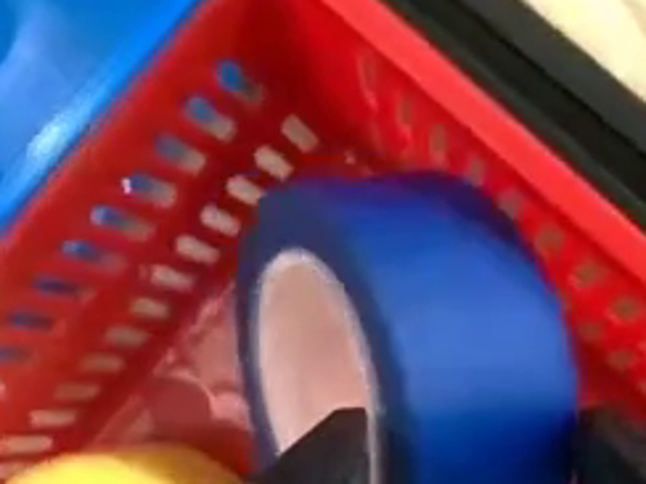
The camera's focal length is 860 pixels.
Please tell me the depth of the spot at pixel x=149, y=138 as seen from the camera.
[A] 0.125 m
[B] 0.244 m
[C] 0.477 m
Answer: [A] 0.125 m
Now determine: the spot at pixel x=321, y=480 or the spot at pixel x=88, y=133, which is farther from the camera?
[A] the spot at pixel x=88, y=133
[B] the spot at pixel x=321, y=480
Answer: [A] the spot at pixel x=88, y=133
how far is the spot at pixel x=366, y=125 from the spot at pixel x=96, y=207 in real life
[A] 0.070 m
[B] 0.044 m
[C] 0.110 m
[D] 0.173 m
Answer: [B] 0.044 m
